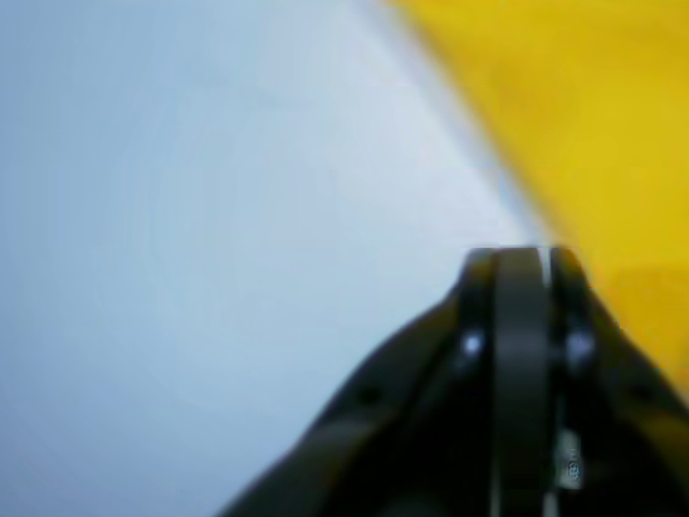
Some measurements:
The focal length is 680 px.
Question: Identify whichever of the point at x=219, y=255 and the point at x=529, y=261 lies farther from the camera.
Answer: the point at x=219, y=255

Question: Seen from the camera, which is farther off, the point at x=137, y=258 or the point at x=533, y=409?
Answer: the point at x=137, y=258

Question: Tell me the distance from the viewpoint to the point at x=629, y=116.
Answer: about 148mm

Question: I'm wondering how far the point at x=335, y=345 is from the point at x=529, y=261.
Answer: about 71mm

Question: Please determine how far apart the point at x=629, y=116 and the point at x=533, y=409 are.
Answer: about 88mm

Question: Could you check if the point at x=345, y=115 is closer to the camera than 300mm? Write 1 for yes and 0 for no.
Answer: 1

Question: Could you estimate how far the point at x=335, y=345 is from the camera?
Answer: about 168mm

